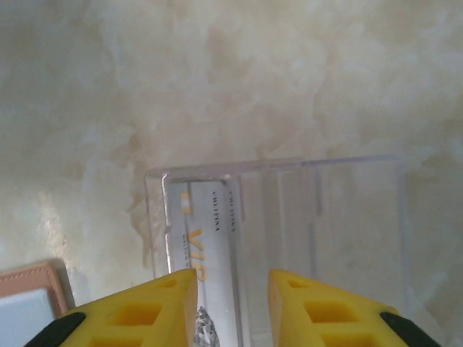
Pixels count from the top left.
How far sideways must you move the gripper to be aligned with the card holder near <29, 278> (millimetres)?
left 118
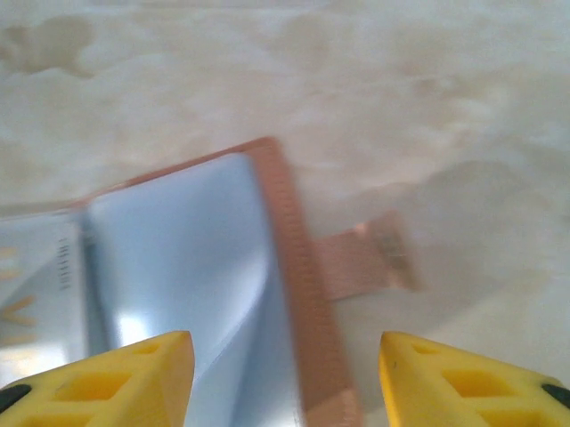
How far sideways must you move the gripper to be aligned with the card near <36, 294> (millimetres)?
left 87
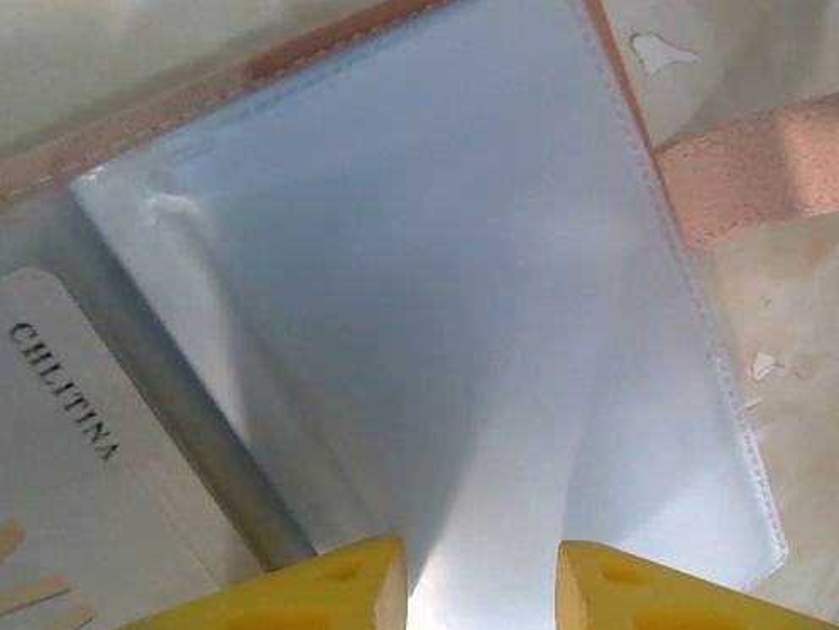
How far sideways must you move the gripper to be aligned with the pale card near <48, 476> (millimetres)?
left 49
